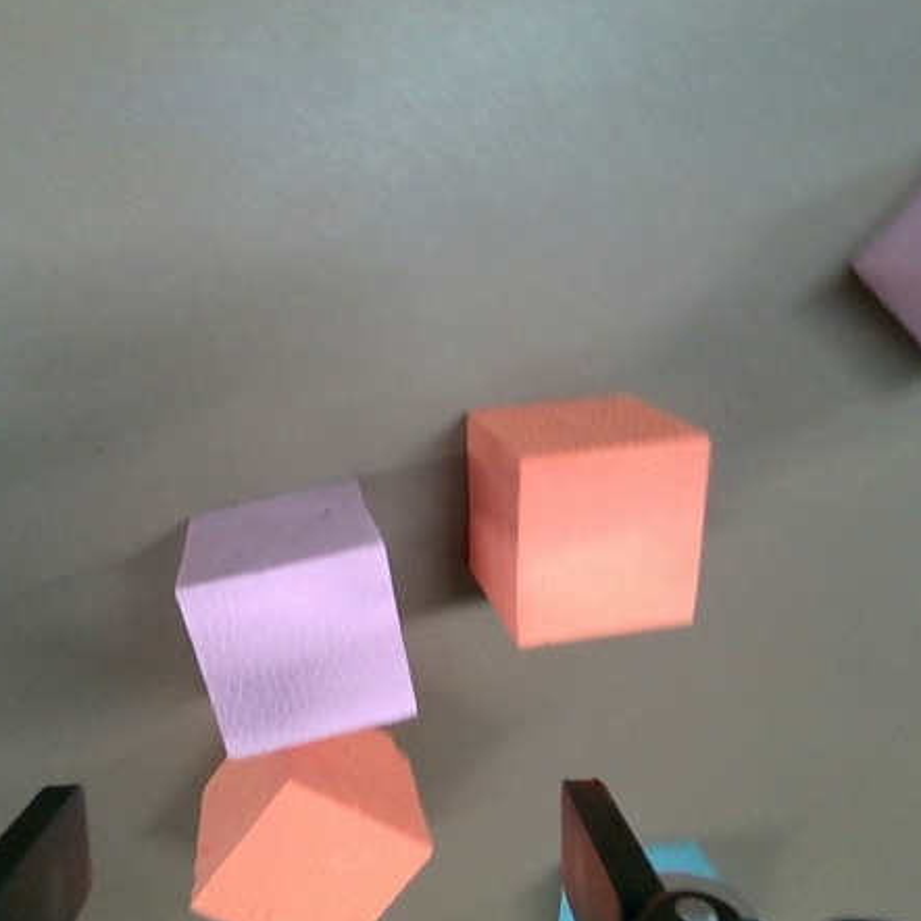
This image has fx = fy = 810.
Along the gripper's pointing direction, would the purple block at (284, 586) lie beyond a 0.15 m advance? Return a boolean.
False
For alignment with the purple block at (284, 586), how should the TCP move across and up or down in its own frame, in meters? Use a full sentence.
Lining the jaws up with the purple block at (284, 586) requires a translation of 0.016 m left and 0.026 m up.
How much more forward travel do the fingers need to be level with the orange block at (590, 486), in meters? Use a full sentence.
The orange block at (590, 486) lies ahead of the gripper tips, along the gripper axis, by 0.081 m.
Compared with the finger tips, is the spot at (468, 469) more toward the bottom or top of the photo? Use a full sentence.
The spot at (468, 469) is nearer the top of the photo than the finger tips.
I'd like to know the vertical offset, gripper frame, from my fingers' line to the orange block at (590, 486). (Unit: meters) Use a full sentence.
From the hand camera's perspective, the orange block at (590, 486) is offset from the gripper centerline by 0.053 m up.
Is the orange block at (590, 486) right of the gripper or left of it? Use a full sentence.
Relative to the end effector, the orange block at (590, 486) falls on the right.
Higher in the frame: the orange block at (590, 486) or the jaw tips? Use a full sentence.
In the frame, the orange block at (590, 486) appears higher than the jaw tips.
